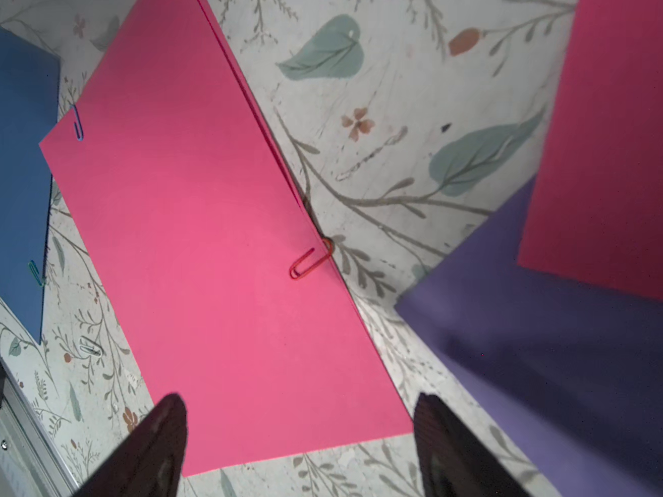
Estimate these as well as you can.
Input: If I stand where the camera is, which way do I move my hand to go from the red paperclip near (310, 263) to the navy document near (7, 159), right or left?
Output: left
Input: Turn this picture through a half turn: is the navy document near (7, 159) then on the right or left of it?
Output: right
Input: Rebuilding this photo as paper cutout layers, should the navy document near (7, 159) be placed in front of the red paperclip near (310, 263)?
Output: no
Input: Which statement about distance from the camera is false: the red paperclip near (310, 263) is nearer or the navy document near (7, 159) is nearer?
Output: the navy document is nearer
